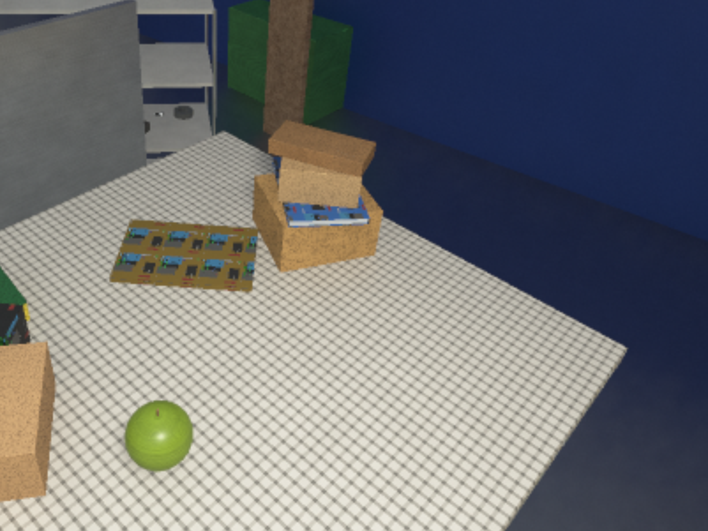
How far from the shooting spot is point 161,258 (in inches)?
40.13

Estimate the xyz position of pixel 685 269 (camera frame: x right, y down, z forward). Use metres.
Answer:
(1.209, 0.005, 2.636)

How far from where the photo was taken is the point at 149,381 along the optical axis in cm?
85.2

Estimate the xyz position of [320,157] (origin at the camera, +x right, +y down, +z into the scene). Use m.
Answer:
(-0.050, -0.160, 0.985)

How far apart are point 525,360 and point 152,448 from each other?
1.713 feet

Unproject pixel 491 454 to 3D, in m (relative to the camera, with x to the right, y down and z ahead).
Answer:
(0.162, 0.224, 0.849)

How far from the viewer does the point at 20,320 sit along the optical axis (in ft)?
2.657

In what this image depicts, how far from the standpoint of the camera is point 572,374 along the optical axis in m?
0.968

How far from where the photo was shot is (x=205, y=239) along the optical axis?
106.9 centimetres

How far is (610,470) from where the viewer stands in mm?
1903

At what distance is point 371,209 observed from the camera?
41.37 inches

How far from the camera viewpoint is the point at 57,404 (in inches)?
31.68

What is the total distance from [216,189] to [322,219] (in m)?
0.293

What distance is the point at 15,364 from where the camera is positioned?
744 millimetres

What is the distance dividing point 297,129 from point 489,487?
56.1cm
